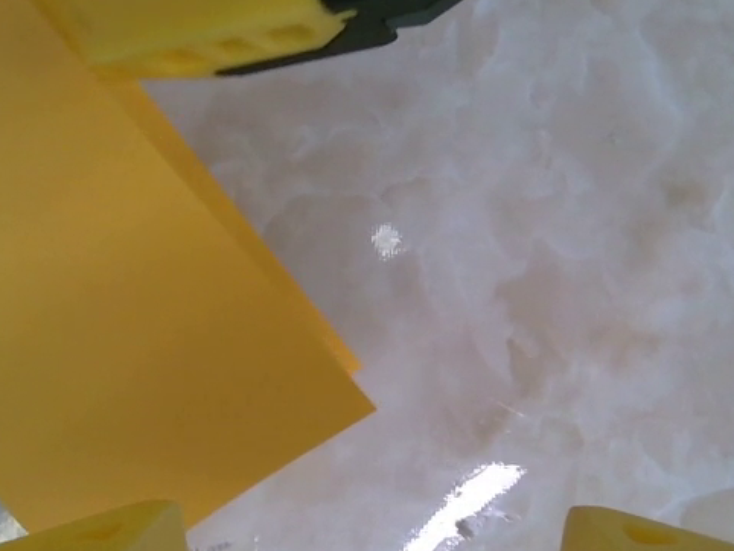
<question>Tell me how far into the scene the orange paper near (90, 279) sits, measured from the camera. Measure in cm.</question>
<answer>about 11.7 cm</answer>
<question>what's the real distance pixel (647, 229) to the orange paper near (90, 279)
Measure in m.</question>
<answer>about 0.195 m</answer>
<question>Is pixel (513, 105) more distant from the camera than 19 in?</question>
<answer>nope</answer>
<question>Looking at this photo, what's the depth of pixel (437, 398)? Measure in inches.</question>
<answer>about 7.4 in</answer>
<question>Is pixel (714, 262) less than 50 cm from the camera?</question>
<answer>yep</answer>
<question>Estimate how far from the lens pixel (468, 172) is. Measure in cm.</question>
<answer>about 20.5 cm</answer>
